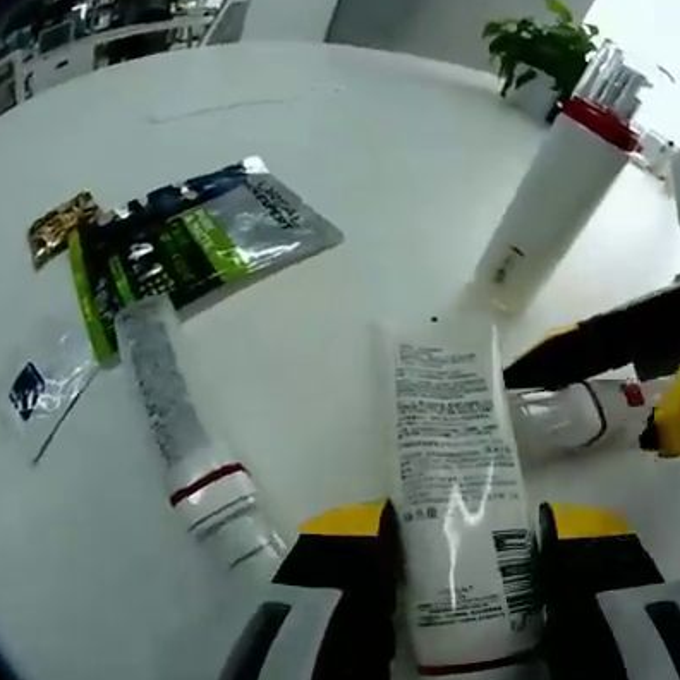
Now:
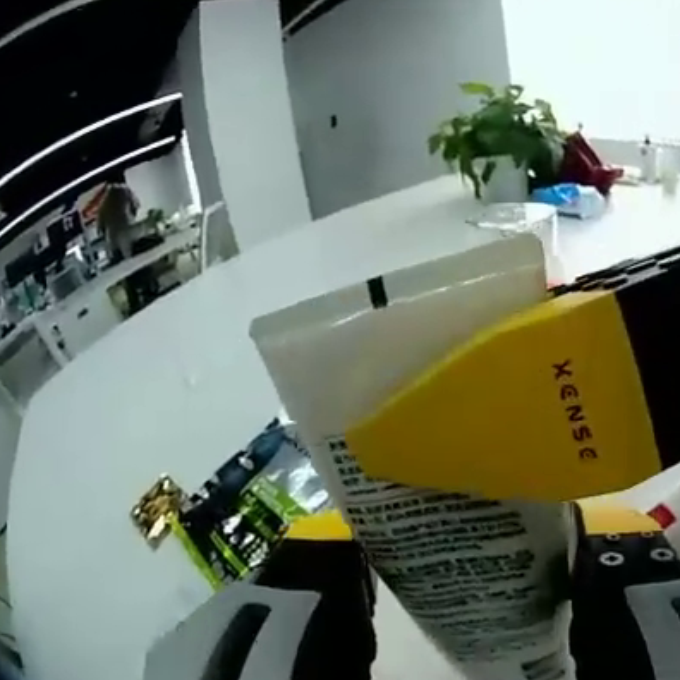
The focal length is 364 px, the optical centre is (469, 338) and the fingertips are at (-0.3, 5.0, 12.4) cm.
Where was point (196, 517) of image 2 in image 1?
[106, 236]
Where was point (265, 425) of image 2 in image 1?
[223, 166]
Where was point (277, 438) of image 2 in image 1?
[234, 181]
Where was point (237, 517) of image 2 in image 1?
[152, 245]
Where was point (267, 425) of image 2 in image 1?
[225, 166]
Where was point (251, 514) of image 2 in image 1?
[171, 243]
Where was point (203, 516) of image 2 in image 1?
[114, 236]
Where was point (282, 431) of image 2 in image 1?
[244, 177]
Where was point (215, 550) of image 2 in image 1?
[107, 277]
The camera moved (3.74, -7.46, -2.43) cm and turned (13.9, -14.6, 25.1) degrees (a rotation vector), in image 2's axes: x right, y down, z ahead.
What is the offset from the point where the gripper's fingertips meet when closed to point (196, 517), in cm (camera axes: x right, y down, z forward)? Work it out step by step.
Same point in image 1: (106, 236)
Lens distortion: too large to triangulate
Estimated depth ~ 19.9 cm
Right of the camera ~ -21.5 cm
Down from the camera ~ 14.1 cm
Offset = (right, down, depth) - fingertips = (-21.5, 14.1, 19.9) - (-0.3, 5.0, 12.4) = (-21.2, 9.1, 7.5) cm
Would closing now pinch that exact spot? no
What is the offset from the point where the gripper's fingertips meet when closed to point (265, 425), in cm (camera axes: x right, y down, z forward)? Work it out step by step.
Same point in image 1: (223, 166)
Lens distortion: too large to triangulate
Estimated depth ~ 29.3 cm
Right of the camera ~ -19.0 cm
Down from the camera ~ 8.1 cm
Offset = (right, down, depth) - fingertips = (-19.0, 8.1, 29.3) - (-0.3, 5.0, 12.4) = (-18.7, 3.1, 16.9) cm
Would closing now pinch that exact spot? no
